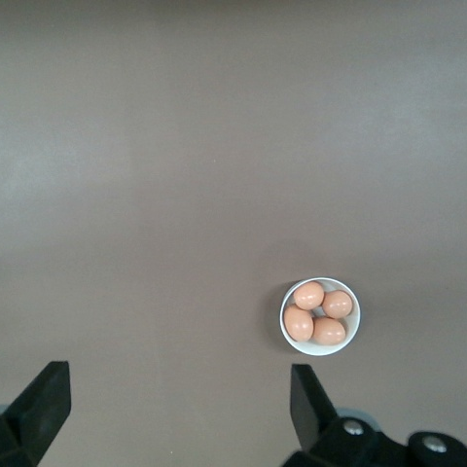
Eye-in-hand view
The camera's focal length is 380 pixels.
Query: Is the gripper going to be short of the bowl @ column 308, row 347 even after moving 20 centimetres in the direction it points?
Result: yes
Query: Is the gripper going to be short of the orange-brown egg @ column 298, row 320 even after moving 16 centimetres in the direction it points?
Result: yes
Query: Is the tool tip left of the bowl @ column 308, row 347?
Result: yes
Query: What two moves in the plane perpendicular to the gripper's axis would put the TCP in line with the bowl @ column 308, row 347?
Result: right 16.3 centimetres, down 15.2 centimetres
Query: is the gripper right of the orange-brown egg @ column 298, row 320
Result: no
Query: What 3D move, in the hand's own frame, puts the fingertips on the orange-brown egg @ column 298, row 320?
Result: right 14.5 centimetres, down 10.9 centimetres, forward 37.4 centimetres
